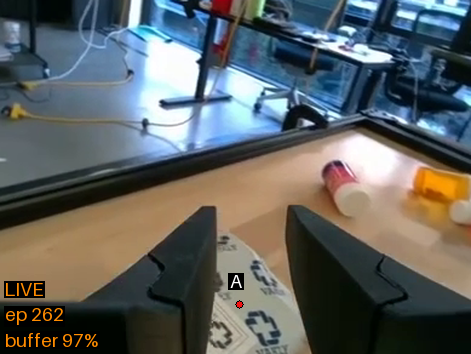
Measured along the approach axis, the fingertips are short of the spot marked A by 0.116 meters.
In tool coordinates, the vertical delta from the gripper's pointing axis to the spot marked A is 0.128 meters down.
